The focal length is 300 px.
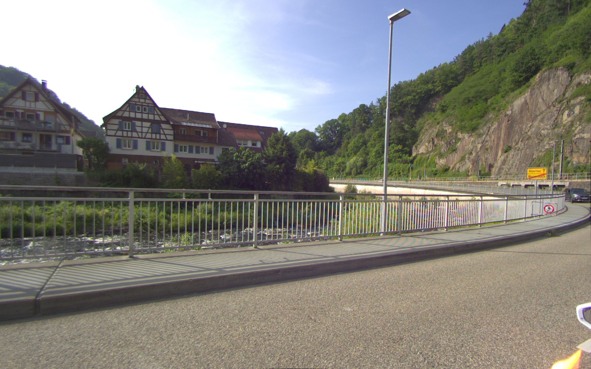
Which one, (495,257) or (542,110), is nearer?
(495,257)

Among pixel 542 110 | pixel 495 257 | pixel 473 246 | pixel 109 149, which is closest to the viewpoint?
pixel 495 257

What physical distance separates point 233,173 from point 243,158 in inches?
337

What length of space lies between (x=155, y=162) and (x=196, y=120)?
1033cm

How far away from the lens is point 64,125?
4338cm

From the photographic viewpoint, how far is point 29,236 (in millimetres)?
4676

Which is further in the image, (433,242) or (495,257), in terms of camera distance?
(433,242)

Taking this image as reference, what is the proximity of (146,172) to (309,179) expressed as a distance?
2930 centimetres

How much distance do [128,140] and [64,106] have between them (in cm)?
1154

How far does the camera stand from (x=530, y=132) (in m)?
77.8

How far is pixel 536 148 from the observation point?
2885 inches

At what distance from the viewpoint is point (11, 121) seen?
40.5 metres

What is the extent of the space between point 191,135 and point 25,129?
21421 millimetres

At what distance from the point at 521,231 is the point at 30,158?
48.6 m

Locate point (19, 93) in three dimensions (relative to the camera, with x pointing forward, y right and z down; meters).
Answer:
(40.84, -37.47, -12.05)

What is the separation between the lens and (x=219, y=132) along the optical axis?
5327 centimetres

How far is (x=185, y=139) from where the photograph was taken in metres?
49.0

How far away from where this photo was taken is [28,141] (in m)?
41.4

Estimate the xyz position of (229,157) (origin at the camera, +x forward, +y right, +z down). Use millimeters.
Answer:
(46800, -10529, -4289)

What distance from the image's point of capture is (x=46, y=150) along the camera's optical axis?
37.6 metres

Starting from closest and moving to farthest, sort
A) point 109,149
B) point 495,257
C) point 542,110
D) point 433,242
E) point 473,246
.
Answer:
1. point 495,257
2. point 433,242
3. point 473,246
4. point 109,149
5. point 542,110

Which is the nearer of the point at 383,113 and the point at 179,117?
the point at 383,113

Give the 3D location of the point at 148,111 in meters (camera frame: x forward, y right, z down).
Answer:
(45.49, -22.45, -10.83)
